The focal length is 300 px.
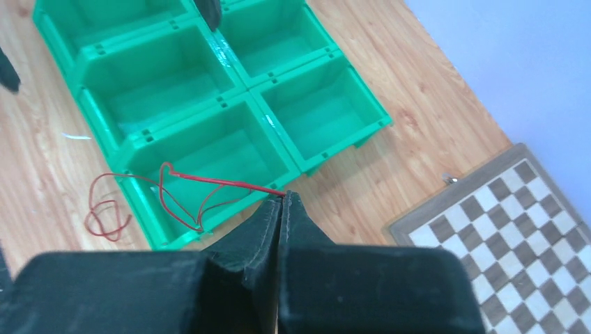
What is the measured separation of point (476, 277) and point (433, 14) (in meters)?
0.439

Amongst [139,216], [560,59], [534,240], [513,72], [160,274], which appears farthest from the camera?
[513,72]

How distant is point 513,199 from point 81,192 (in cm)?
59.3

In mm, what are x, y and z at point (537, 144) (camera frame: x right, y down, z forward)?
(391, -34, 472)

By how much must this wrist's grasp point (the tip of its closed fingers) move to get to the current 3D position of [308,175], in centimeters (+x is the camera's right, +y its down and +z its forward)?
(2.8, -0.5, 26.6)

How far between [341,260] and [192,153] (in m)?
0.391

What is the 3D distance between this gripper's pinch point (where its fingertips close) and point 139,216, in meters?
0.249

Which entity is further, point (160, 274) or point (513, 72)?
point (513, 72)

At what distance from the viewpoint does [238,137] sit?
41.8 cm

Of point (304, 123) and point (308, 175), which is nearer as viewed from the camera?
point (308, 175)

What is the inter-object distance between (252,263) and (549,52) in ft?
1.740

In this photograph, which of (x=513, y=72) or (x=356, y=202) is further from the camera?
(x=513, y=72)

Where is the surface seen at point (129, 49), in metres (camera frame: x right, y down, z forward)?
(-0.191, -0.136, 0.348)

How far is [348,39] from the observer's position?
0.512m

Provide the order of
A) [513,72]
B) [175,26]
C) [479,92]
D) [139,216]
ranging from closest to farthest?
[139,216]
[175,26]
[513,72]
[479,92]

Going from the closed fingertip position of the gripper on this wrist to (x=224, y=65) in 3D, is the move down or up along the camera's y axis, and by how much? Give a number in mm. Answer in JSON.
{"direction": "up", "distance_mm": 140}

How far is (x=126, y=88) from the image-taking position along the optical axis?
15.71 inches

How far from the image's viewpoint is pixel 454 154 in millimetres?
478

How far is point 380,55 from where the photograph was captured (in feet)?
1.685

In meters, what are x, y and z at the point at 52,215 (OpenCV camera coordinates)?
(-0.282, 0.059, 0.347)

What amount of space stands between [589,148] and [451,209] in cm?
21.0

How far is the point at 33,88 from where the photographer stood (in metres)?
0.388

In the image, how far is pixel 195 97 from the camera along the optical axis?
424 millimetres

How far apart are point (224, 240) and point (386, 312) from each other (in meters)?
0.065

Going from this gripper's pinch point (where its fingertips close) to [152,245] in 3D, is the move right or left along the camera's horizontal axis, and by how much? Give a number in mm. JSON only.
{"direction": "left", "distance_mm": 147}

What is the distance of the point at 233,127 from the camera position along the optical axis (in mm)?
400

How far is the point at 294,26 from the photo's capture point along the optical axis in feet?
1.577
